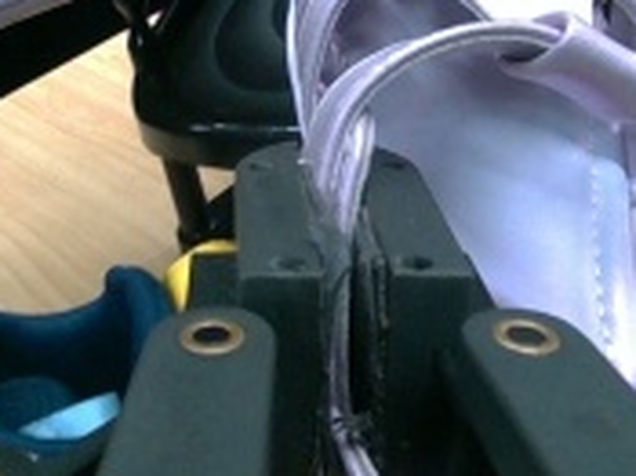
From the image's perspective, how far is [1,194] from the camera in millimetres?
482

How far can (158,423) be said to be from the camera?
62 millimetres

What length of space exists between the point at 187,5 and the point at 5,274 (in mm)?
181

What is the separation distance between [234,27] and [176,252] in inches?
5.09

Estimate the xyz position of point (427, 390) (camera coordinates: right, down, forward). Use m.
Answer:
(0.011, 0.015, 0.082)

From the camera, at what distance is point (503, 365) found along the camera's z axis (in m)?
0.070

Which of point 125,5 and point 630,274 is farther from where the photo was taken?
point 125,5

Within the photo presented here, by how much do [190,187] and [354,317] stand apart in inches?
12.23

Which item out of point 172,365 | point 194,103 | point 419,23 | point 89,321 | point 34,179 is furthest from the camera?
point 34,179

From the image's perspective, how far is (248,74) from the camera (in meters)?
0.326

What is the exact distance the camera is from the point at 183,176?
1.250 feet

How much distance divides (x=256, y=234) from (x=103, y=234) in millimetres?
369

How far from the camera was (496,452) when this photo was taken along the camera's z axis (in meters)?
0.067

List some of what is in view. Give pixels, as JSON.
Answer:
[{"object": "sandal", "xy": [503, 74]}]

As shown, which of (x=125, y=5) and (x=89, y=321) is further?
(x=125, y=5)

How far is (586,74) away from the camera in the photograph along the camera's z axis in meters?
0.105

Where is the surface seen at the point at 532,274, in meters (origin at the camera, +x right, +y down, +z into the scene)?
(0.033, 0.005, 0.128)

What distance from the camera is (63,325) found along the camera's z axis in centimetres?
27.7
